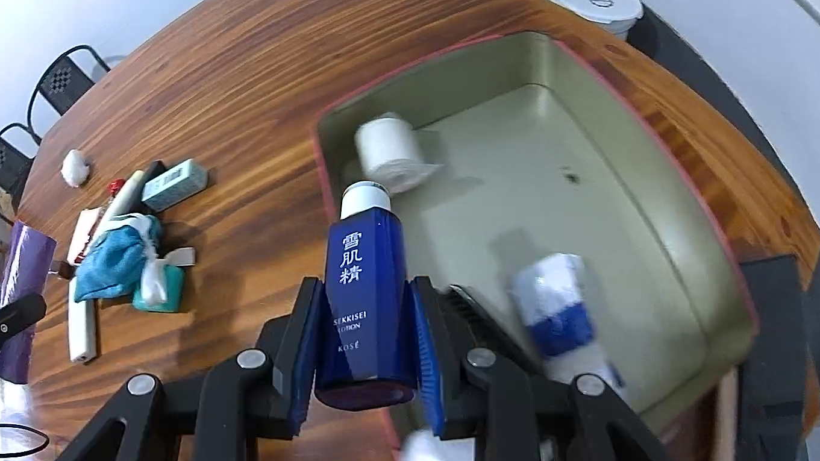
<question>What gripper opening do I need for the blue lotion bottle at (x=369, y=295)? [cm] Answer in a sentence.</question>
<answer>That'd be about 2.7 cm.</answer>
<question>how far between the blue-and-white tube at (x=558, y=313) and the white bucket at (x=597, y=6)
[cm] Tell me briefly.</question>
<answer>Somewhere around 116.6 cm.</answer>
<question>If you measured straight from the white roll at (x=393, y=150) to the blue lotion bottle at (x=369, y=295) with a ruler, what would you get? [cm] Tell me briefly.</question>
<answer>Somewhere around 13.5 cm.</answer>
